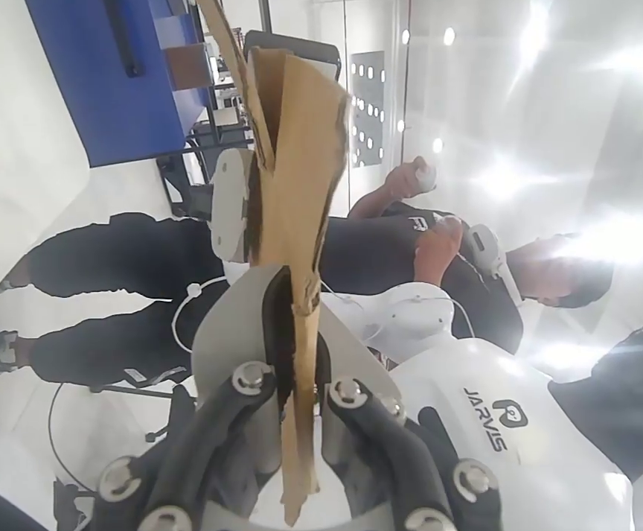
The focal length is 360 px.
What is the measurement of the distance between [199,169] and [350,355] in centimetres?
376.3

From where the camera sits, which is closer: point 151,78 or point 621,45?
point 151,78

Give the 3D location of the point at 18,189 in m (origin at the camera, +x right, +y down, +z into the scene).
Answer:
(-0.360, -0.092, 0.400)

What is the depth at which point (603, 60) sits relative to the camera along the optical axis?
436.1cm

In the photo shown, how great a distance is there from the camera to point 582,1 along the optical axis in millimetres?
4409

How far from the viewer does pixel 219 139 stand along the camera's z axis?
1979mm

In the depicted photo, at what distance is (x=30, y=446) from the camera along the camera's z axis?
3.731ft

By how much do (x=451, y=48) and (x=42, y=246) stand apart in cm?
713.6

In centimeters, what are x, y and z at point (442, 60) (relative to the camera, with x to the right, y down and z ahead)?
(210.7, -356.7, 658.7)

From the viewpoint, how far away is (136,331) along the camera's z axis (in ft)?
2.837

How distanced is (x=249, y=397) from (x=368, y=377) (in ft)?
0.113

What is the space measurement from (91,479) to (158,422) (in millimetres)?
795

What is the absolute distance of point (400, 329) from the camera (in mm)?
561

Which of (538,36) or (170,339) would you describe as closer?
(170,339)

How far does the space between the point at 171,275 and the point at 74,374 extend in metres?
0.407

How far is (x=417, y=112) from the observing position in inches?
286.79

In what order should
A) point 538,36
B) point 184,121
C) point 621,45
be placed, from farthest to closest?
point 538,36
point 621,45
point 184,121

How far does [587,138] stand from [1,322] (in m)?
5.995

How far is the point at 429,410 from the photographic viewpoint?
395 mm

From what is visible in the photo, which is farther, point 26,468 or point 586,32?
point 586,32

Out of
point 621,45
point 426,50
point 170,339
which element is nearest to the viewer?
point 170,339

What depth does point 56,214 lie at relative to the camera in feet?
1.536

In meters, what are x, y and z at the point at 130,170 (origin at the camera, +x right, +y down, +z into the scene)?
(-1.408, -0.701, 2.599)
